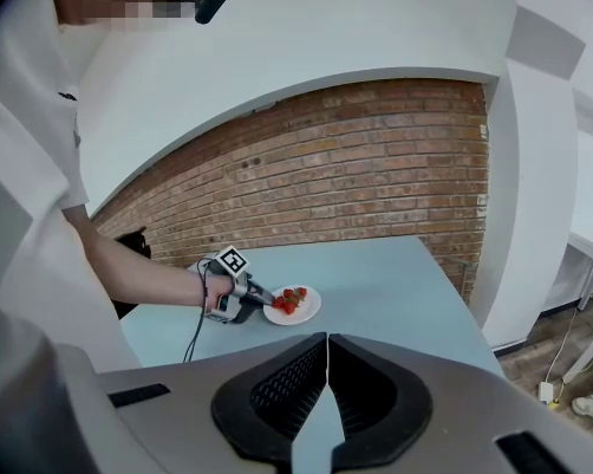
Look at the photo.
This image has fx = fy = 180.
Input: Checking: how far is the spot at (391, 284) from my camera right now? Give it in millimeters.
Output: 457 millimeters.
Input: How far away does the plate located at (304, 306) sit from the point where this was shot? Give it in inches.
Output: 18.3 inches.
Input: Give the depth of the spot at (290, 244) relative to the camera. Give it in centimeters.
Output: 94.4 centimeters.
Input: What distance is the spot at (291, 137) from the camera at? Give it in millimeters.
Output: 758 millimeters.
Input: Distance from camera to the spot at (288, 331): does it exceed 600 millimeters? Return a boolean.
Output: False
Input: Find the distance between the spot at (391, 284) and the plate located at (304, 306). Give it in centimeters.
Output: 25.9 centimeters.
